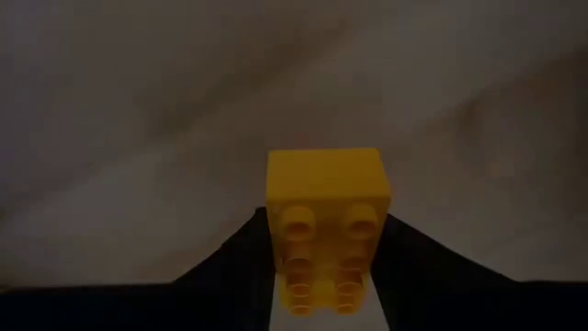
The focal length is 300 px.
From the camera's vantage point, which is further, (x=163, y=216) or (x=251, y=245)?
(x=163, y=216)

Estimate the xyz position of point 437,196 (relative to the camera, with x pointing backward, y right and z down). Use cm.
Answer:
(-14.5, 6.9, 1.4)

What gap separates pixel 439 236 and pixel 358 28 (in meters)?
0.111

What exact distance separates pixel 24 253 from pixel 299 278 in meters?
0.131

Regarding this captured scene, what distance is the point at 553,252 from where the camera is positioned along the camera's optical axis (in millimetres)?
167

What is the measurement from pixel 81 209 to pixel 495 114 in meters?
0.188

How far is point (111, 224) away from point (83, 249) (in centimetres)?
2.0

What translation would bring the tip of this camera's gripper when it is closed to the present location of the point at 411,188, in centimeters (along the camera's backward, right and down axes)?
(-3.2, 4.5, -1.0)

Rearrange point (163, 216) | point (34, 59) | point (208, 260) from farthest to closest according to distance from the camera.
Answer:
1. point (163, 216)
2. point (34, 59)
3. point (208, 260)

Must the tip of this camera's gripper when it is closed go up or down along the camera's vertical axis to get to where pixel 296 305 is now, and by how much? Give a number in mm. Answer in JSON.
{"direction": "down", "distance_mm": 27}

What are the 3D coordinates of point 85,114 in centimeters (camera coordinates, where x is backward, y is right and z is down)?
(-11.4, -8.1, -2.1)

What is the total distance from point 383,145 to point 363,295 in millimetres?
65

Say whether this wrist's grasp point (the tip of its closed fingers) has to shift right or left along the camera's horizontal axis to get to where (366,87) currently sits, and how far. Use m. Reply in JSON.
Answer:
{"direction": "right", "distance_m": 0.019}

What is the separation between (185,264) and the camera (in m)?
0.144

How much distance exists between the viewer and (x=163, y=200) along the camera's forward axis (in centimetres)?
13.0

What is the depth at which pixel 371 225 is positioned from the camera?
75 millimetres

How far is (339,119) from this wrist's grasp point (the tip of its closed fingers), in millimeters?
43

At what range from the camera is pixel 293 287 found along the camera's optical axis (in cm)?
9.0

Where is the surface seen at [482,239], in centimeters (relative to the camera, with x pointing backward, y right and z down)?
(-15.8, 10.0, 3.8)

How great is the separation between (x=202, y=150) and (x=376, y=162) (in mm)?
76

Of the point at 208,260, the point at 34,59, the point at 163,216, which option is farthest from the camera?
the point at 163,216

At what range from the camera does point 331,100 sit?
4.81 inches

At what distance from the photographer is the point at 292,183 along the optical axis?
0.073 metres

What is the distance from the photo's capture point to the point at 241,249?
6.9 centimetres

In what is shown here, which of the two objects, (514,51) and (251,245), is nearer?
(251,245)

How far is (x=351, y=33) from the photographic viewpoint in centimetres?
11.4
